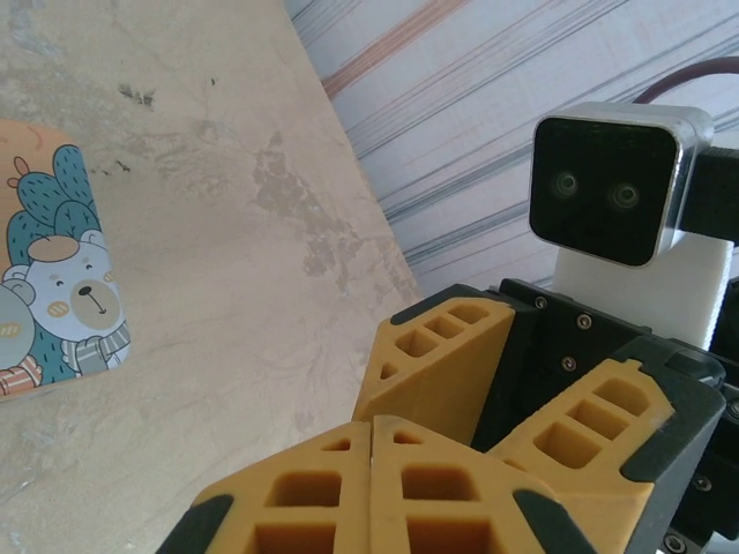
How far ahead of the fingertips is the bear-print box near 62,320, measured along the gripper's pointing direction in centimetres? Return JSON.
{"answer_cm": 10.5}
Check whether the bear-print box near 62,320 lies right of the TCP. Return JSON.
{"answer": false}
